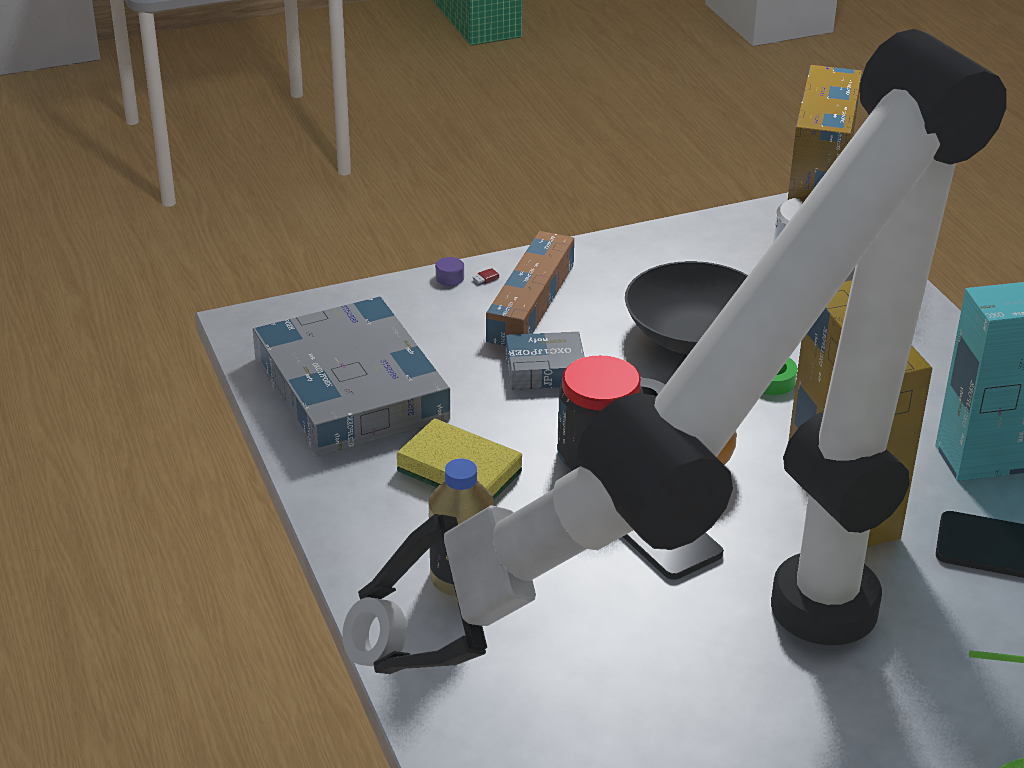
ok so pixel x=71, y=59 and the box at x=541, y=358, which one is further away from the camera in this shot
That's pixel x=71, y=59.

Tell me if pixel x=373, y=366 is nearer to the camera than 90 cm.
No.

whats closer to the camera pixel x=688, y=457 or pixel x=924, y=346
Pixel x=688, y=457 is closest.

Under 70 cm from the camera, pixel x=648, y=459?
No.

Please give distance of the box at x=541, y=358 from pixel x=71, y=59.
It's about 258 cm.

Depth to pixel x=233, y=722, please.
About 254 cm.

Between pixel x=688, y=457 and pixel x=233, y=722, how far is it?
Looks like 150 cm.

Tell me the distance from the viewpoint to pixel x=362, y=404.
Estimated at 187 cm.

